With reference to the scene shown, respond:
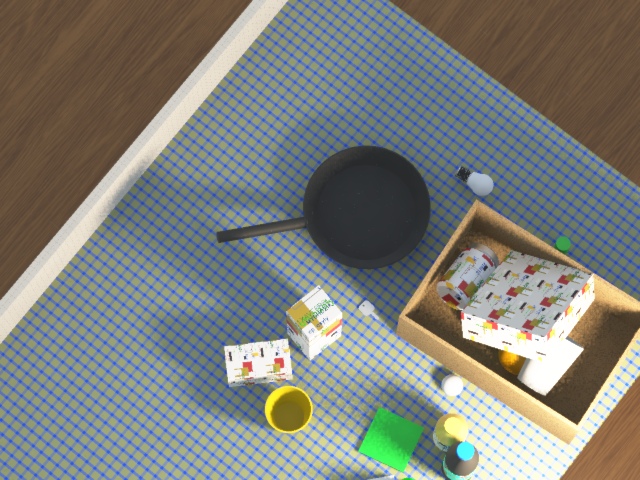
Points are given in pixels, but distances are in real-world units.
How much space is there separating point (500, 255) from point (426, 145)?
0.256 metres

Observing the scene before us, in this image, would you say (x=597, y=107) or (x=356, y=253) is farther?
(x=597, y=107)

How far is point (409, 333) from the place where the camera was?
13.626 feet

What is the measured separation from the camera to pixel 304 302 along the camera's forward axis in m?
4.038

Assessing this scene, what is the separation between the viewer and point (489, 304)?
4057 millimetres

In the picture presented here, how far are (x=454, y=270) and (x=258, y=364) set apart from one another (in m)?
0.398

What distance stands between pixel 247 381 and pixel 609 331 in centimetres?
68.4

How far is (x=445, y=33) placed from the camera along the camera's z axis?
5.179 meters

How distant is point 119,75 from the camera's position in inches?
202.97

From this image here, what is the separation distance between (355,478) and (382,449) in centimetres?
7.3

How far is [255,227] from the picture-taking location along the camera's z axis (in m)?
4.224

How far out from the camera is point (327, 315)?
13.231 ft

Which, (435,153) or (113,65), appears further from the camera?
(113,65)

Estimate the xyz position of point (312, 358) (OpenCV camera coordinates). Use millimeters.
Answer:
(-14, 221, 4228)

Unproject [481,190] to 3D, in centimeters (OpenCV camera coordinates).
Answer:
(30.4, -9.3, 426.8)

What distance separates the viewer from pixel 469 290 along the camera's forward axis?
161.89 inches
